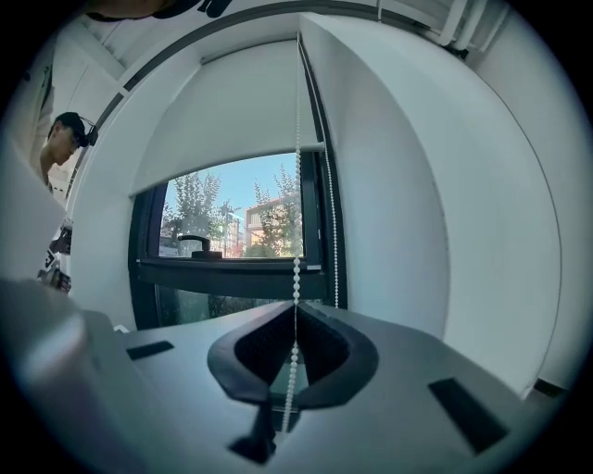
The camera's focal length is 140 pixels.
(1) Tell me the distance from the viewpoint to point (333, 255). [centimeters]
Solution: 27.4
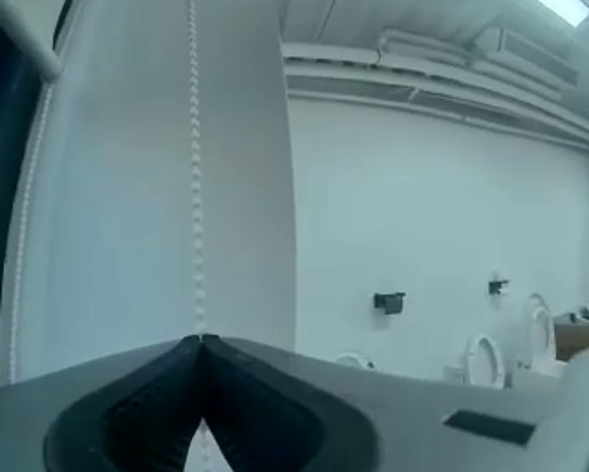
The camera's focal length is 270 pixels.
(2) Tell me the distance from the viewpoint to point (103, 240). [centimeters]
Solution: 16.9
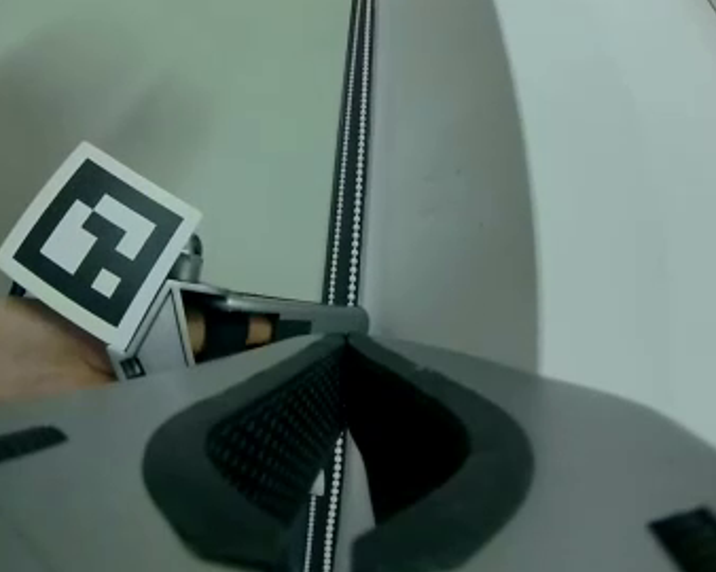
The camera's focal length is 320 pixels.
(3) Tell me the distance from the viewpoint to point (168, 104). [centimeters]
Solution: 23.8
